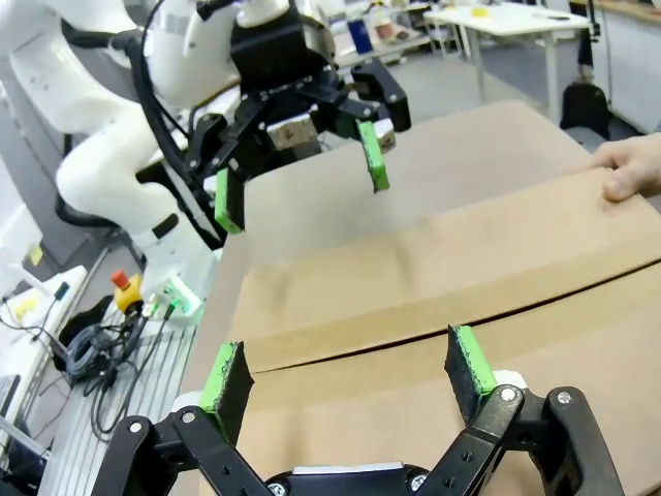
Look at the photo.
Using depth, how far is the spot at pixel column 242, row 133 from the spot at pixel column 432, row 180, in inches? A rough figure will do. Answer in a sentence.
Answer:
distance from the spot at pixel column 242, row 133 to the spot at pixel column 432, row 180 is roughly 15 in
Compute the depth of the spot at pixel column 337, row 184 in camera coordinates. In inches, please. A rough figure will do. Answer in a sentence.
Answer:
The range from the camera to the spot at pixel column 337, row 184 is 25 in.
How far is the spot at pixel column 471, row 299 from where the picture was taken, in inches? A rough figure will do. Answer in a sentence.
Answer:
The estimated depth of the spot at pixel column 471, row 299 from the camera is 9 in.
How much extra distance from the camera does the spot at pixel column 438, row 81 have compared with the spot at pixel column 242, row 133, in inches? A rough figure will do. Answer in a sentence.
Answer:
The spot at pixel column 438, row 81 sits deeper in the scene than the spot at pixel column 242, row 133, by 116 in.
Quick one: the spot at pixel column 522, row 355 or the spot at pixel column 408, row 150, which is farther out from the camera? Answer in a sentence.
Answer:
Between the spot at pixel column 408, row 150 and the spot at pixel column 522, row 355, the object deeper in the scene is the spot at pixel column 408, row 150.
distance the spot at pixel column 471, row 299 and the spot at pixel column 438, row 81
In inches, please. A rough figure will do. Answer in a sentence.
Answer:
Going straight from the spot at pixel column 471, row 299 to the spot at pixel column 438, row 81 covers 138 in.
